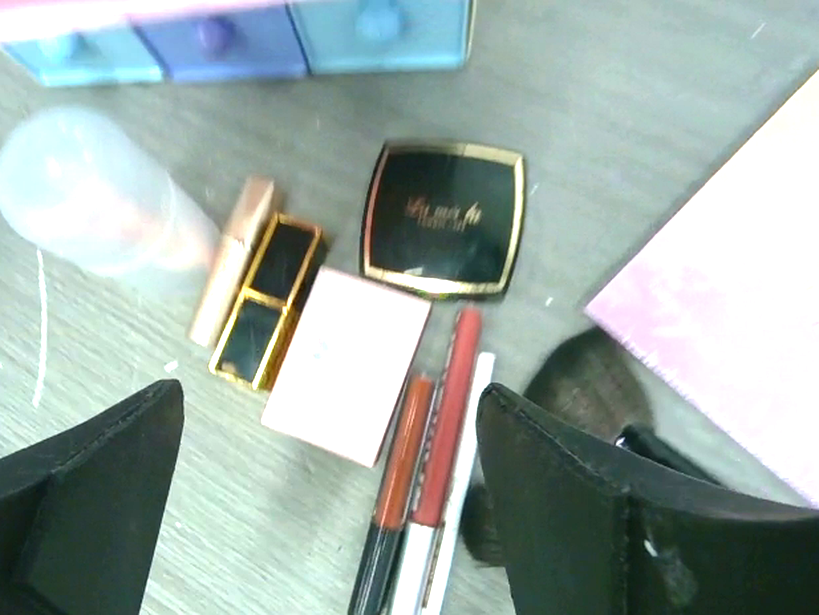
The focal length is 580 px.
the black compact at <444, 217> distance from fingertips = 12.1 cm
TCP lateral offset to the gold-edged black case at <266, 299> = 2.7 cm left
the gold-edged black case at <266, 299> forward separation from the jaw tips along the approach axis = 8.5 cm
